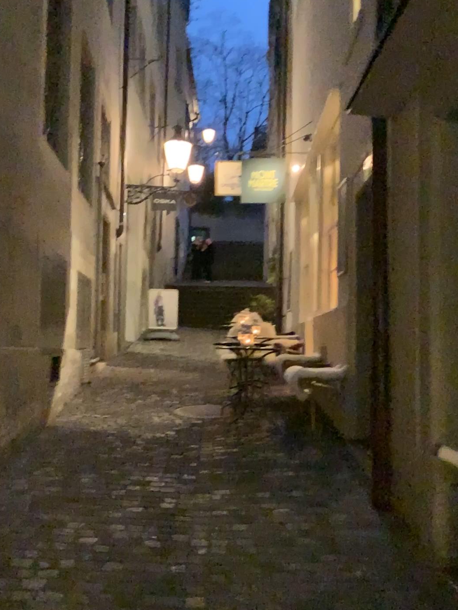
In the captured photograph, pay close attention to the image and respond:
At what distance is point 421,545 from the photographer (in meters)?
3.35

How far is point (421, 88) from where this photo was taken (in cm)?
338

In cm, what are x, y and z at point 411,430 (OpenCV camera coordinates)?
(98, 68, 372)

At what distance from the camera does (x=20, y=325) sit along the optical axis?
4840 millimetres

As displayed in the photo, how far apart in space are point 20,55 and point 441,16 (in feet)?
9.49

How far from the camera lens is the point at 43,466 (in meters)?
4.55

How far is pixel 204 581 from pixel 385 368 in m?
1.84

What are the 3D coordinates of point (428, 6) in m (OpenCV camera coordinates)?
(0.78, -1.17, 2.77)

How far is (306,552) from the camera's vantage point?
10.9ft

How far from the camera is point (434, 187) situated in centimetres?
346

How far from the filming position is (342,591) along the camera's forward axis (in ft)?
9.46

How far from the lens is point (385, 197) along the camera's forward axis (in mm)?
4223

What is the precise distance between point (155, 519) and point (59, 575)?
2.78 feet

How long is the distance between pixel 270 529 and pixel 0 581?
1.39m

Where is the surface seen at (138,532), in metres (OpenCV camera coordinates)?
(-0.46, 1.16, 3.52)

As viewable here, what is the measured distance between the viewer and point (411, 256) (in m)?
3.77
